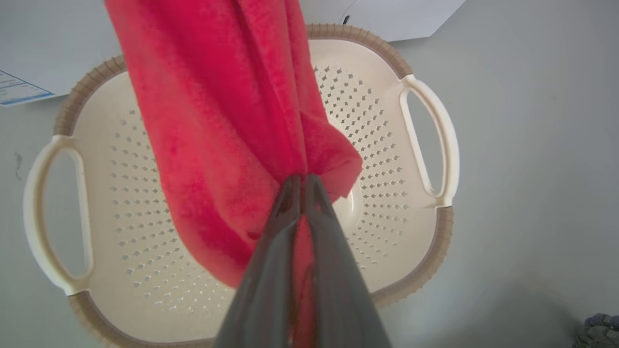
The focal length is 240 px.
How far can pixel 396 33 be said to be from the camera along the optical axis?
0.311 m

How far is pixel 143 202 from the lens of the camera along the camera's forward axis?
0.227 m

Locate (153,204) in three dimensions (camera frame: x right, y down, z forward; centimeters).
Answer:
(-15.3, 3.8, 23.6)

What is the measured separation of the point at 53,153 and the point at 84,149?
2.8 centimetres

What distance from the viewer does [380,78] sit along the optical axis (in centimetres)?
23.7

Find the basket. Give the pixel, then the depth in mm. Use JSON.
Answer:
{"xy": [387, 194], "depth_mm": 277}

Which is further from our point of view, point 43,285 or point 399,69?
point 43,285

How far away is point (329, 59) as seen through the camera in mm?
233

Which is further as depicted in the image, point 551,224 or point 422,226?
point 551,224

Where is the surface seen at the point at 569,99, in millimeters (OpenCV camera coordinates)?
(441, -113, 377)

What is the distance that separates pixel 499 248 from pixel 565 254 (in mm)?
112

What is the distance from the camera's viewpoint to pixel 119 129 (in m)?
0.209

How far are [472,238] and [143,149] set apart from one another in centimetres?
42.7

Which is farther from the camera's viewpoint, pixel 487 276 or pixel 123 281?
pixel 487 276

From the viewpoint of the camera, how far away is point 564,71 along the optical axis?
1.266 feet

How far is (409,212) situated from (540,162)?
0.965ft

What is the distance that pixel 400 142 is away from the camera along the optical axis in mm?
249

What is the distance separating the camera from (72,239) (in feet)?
0.989
